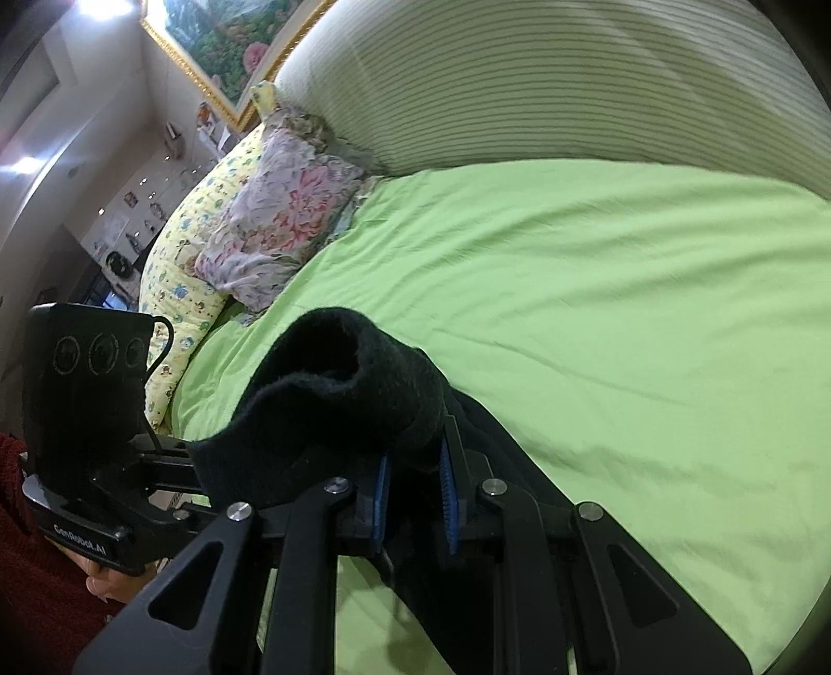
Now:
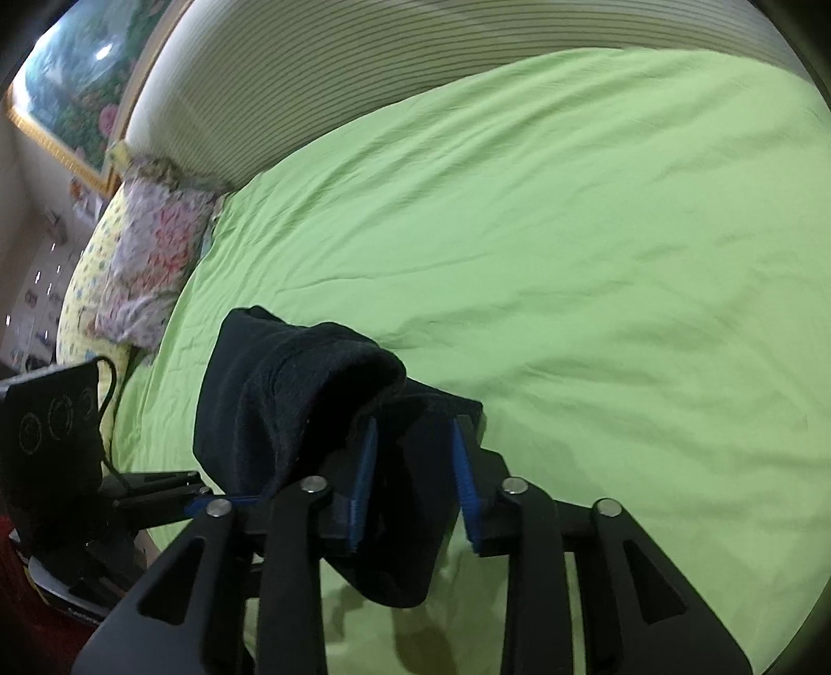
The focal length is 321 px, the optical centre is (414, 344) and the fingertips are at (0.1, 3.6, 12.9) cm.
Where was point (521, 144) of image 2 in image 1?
[733, 282]
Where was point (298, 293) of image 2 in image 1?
[463, 345]
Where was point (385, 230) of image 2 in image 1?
[584, 319]
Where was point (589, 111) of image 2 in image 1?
[795, 272]
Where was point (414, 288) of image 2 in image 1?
[605, 407]
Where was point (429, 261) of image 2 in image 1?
[626, 382]
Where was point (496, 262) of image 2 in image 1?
[690, 417]
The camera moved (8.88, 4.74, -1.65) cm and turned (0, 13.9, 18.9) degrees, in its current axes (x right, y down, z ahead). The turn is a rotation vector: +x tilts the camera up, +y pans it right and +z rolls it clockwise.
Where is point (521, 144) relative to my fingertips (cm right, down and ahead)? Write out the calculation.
Match in image 1: (733, 282)
Lens distortion: too large to triangulate
Estimated depth ≈ 21.4 cm
Right of the camera ≈ 8.7 cm
Down from the camera ≈ -16.3 cm
Offset = (right, down, depth) − fingertips = (8.7, -16.3, 21.4) − (0.1, 3.6, 12.9) = (8.6, -19.9, 8.5) cm
Between the fingers? no
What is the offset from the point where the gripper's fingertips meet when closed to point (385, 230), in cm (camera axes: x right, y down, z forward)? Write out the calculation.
Match in image 1: (584, 319)
Lens distortion: too large to triangulate
Estimated depth ≈ 27.0 cm
Right of the camera ≈ -2.6 cm
Down from the camera ≈ -10.0 cm
Offset = (right, down, depth) − fingertips = (-2.6, -10.0, 27.0) − (0.1, 3.6, 12.9) = (-2.7, -13.6, 14.1) cm
Between the fingers? no
